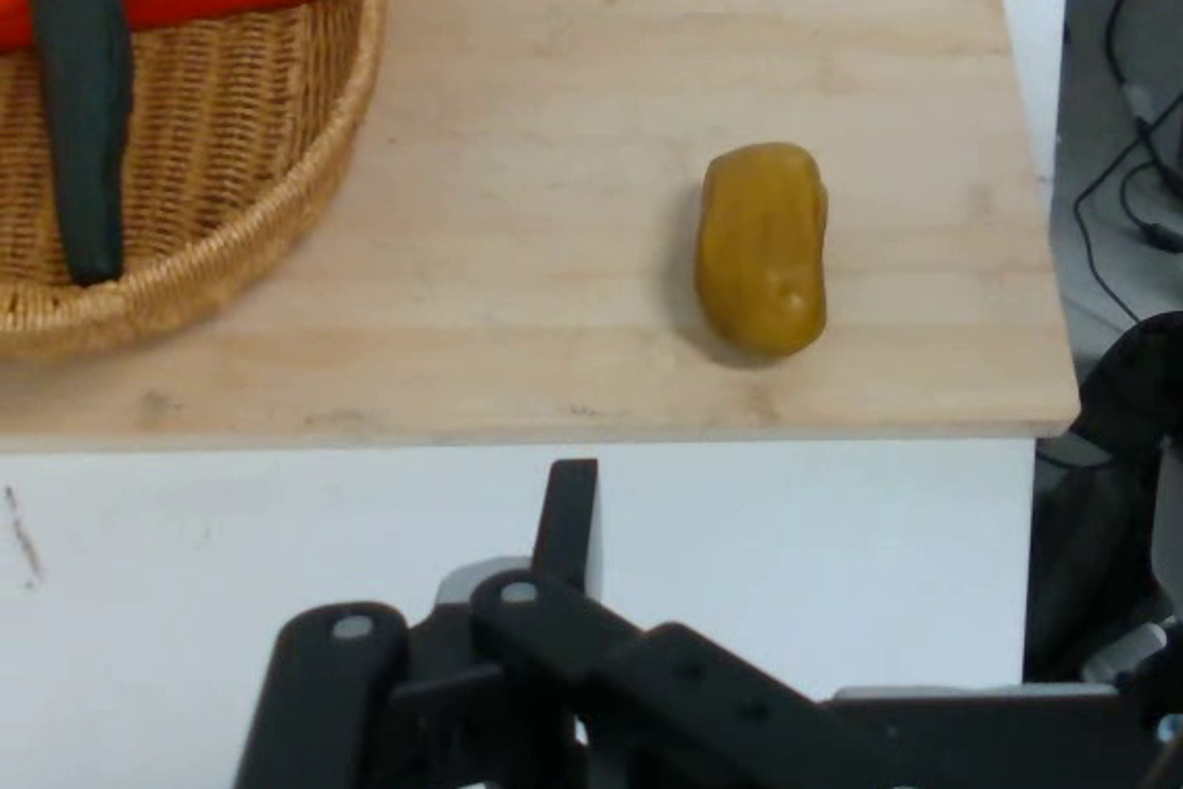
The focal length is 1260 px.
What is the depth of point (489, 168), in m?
0.563
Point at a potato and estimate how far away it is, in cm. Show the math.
Location: (760, 249)
Opposite edges: (759, 357), (763, 145)
Size in pixels = sqrt((763 - 759)^2 + (357 - 145)^2) = 212 px
Actual size ≈ 9.0 cm
Depth = focal length * actual size / size in pixels = 1260 * 9.0 / 212 = 53.5 cm
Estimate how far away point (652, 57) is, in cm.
59.8
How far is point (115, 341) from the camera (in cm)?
46.5
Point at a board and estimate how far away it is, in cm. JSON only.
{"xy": [626, 97], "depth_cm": 58.6}
